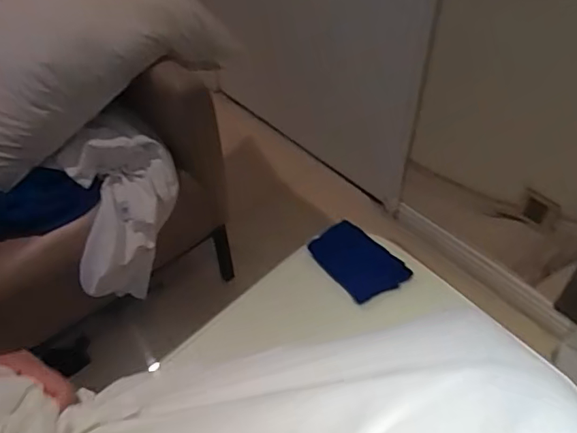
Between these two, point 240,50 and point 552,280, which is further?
point 552,280

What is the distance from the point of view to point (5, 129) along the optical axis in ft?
3.456

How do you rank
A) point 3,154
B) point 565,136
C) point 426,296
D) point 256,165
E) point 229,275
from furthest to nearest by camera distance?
point 256,165, point 229,275, point 565,136, point 3,154, point 426,296

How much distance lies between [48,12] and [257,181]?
2.872 feet

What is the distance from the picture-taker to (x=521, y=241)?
134.1cm

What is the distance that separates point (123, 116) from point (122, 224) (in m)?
0.243

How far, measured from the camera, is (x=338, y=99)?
161.2cm

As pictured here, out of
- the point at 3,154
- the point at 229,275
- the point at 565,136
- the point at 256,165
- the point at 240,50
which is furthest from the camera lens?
the point at 256,165

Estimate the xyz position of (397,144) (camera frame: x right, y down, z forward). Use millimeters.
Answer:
(339, -219, 1671)

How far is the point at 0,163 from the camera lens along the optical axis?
1059 millimetres

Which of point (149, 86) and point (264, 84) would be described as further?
point (264, 84)

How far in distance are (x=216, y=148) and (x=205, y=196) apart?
118 millimetres

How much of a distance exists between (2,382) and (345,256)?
0.608 metres

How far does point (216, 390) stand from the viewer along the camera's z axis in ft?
1.372

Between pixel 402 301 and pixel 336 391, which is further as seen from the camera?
pixel 402 301

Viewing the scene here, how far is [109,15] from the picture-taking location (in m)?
1.067

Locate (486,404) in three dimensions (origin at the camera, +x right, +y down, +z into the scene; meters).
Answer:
(0.164, 0.157, 0.427)

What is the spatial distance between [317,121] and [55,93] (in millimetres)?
826

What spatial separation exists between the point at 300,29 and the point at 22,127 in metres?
0.728

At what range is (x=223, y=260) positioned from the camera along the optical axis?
4.645 feet

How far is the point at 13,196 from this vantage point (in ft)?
3.510

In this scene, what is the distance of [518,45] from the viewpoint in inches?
48.83

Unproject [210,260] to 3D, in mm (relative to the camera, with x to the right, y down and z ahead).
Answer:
(-213, 122, 1395)
